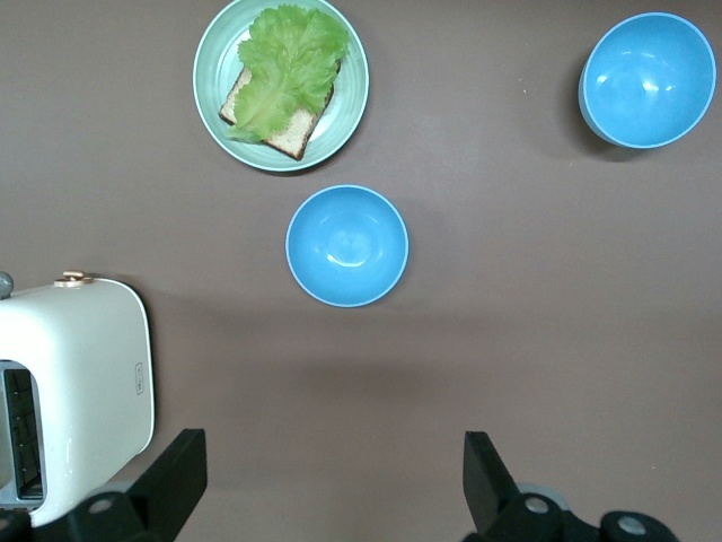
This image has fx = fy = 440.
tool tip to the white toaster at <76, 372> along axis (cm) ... 24.8
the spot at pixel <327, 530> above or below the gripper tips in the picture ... below
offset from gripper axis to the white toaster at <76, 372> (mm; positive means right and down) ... -267, 52
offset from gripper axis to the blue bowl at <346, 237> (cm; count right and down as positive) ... -1.1, -7.6
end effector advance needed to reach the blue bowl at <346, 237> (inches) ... 14.4
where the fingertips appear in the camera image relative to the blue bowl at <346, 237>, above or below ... below
